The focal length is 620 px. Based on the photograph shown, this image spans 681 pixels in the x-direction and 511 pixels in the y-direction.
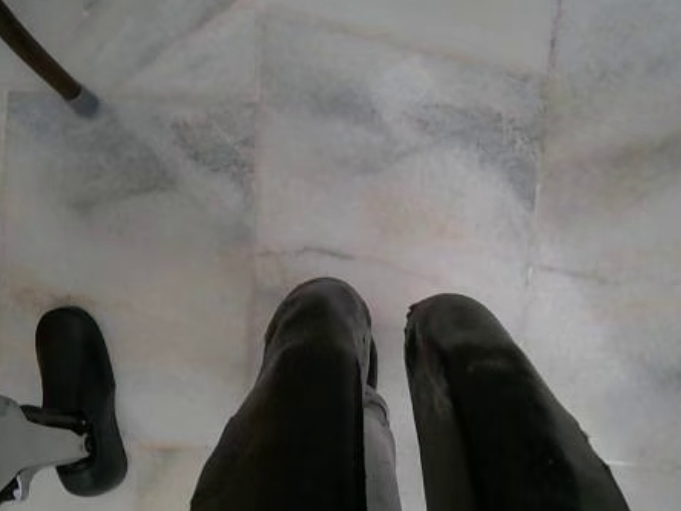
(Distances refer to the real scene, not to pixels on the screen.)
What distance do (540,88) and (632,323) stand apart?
25.5 cm

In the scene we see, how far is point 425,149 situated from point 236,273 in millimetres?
232

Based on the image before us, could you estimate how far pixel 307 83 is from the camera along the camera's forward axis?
25.07 inches

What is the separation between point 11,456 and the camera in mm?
466

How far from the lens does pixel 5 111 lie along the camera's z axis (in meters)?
0.66

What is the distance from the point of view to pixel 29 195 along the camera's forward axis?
2.176ft

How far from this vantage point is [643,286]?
619 millimetres

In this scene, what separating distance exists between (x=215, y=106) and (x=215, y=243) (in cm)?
14.0

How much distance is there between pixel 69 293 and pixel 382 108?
382 mm

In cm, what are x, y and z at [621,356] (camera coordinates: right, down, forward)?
(28.8, 10.4, 62.3)

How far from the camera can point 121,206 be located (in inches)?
25.79

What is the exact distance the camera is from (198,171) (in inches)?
25.51

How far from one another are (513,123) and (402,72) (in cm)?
12.2

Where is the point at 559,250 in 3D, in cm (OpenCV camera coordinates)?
(22.2, -0.4, 62.4)

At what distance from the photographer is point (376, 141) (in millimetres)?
633

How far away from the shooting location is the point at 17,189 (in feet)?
2.18

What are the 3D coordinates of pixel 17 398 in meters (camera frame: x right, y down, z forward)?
(-0.352, 0.156, 0.673)

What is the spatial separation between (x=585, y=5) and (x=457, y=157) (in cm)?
19.3
